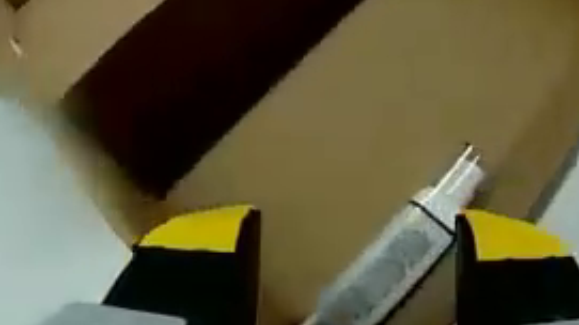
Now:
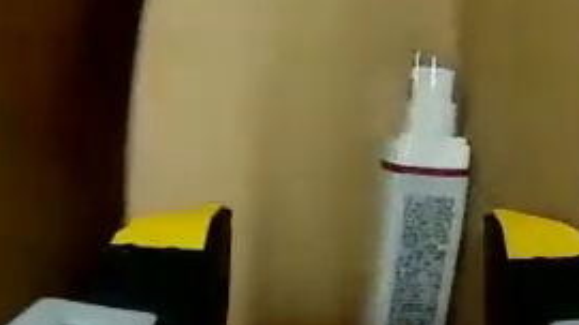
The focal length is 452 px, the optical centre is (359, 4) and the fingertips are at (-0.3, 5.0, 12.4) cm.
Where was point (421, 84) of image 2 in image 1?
[461, 168]
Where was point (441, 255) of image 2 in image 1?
[403, 276]
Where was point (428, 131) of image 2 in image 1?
[448, 194]
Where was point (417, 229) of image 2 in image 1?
[399, 249]
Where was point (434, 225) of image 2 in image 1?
[411, 253]
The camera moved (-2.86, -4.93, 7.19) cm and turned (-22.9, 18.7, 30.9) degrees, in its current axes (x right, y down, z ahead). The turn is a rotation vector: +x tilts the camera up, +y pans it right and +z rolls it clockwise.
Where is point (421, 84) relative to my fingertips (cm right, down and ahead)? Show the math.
In image 1: (461, 168)
Lens distortion: large, but it has little effect on this depth
Without the rotation = (461, 168) rotated by (22.9, -18.7, -30.9) degrees = (333, -46)
Shift in y = -46 - 84 = -130 px
Pixels from centre = -46 - 4 = -50 px
Depth = (focal length · move down - pixels from centre · move ahead) / shift = (452 · (-4.93) - (-50) · 7.19) / (-130) = (-2228.36 - (-359.5)) / (-130) = -1868.86 / (-130) = 14.4 cm
Right of the camera = (x - centre x) · depth / focal length = (421 - 359) · 14.4 / 452 = 2.0 cm
Down from the camera = (y - centre y) · depth / focal length = (84 - 4) · 14.4 / 452 = 2.5 cm
Offset = (right, down, depth) - fingertips = (2.0, 2.5, 14.4) - (-0.3, 5.0, 12.4) = (2.3, -2.5, 2.0) cm
Would closing now pinch that exact spot? no
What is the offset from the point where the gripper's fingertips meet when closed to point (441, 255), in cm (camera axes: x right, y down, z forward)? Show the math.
In image 1: (403, 276)
Lens distortion: large, but it has little effect on this depth
Without the rotation = (403, 276) rotated by (22.9, -18.7, -30.9) degrees = (334, 58)
Shift in y = 58 - 255 = -197 px
Pixels from centre = 58 - 4 = 54 px
Depth = (focal length · move down - pixels from centre · move ahead) / shift = (452 · (-4.93) - 54 · 7.19) / (-197) = (-2228.36 - 388.26) / (-197) = -2616.62 / (-197) = 13.3 cm
Right of the camera ≈ 2.7 cm
Down from the camera ≈ 8.4 cm
Offset = (right, down, depth) - fingertips = (2.7, 8.4, 13.3) - (-0.3, 5.0, 12.4) = (3.0, 3.4, 0.9) cm
Would closing now pinch that exact spot? no
